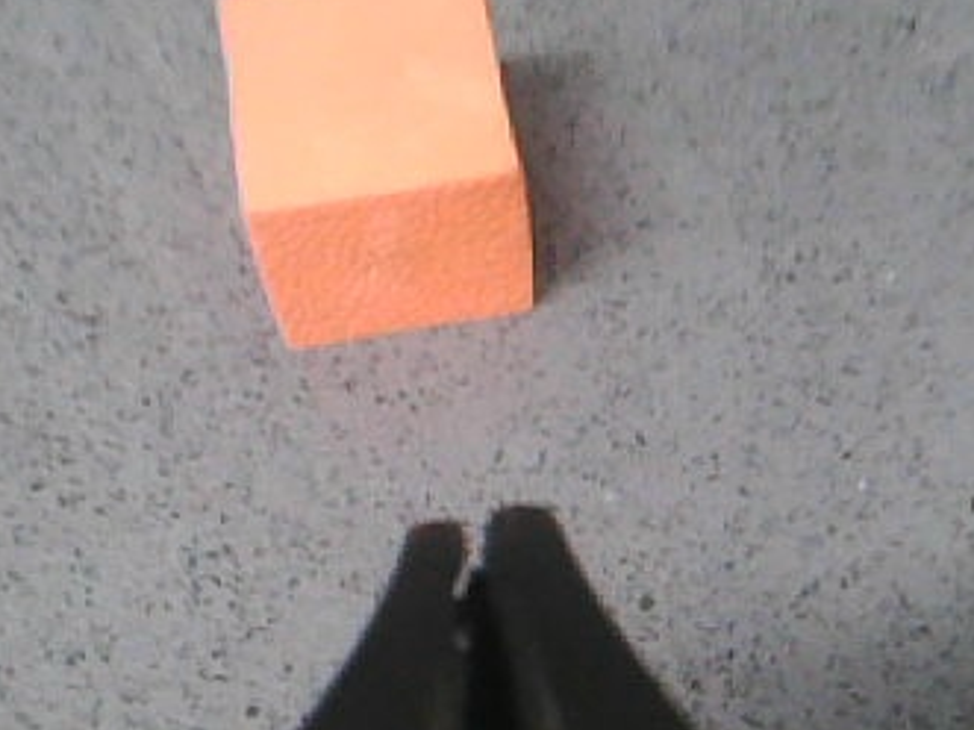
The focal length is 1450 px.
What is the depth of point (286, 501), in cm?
32.1
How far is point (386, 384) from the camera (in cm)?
33.7
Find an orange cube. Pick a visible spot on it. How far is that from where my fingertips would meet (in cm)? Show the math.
Where the fingertips would meet: pixel (512, 628), depth ≈ 11.7 cm
Orange cube: pixel (372, 125), depth ≈ 30.2 cm
Ahead = object depth - fingertip depth = 30.2 - 11.7 = 18.5 cm
Right of the fingertips ≈ -2.5 cm
Down from the fingertips ≈ -5.4 cm
Straight-line distance = √(ahead² + right² + down²) = √(18.5² + (-2.5)² + (-5.4)²) = 19.4 cm
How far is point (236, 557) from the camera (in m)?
0.314
